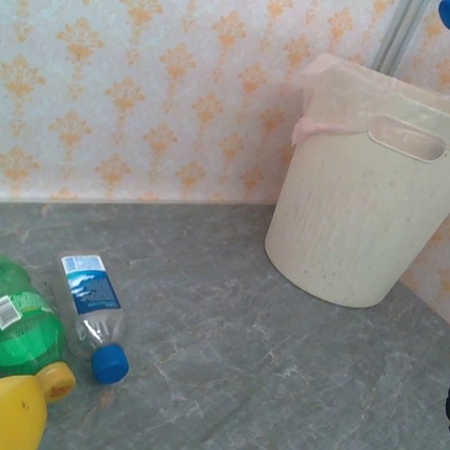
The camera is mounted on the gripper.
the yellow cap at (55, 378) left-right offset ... 0.148 m to the left
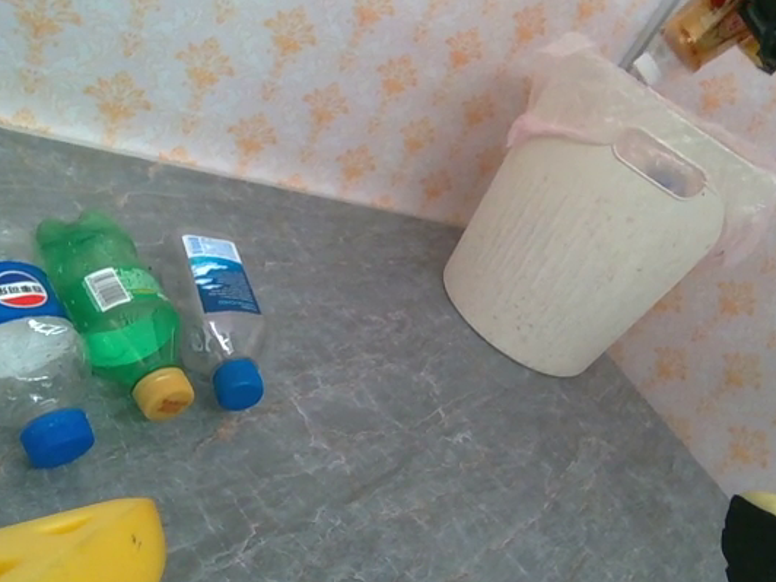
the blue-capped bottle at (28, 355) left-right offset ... 0.215 m to the left
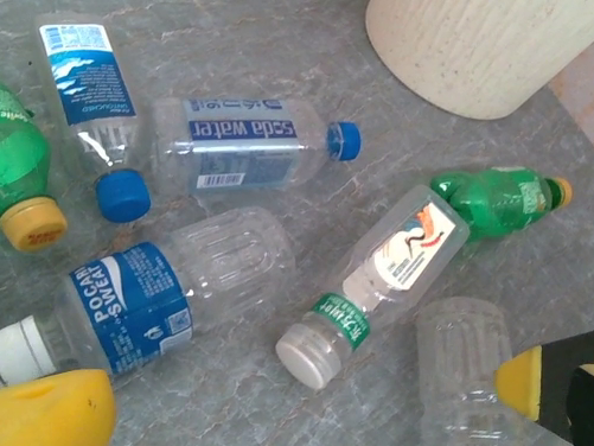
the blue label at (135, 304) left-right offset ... 0.102 m to the left
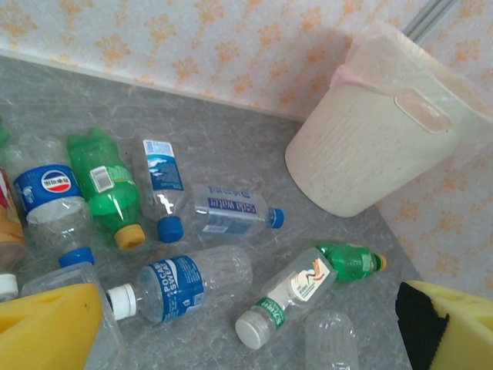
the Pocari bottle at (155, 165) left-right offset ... 0.121 m to the left
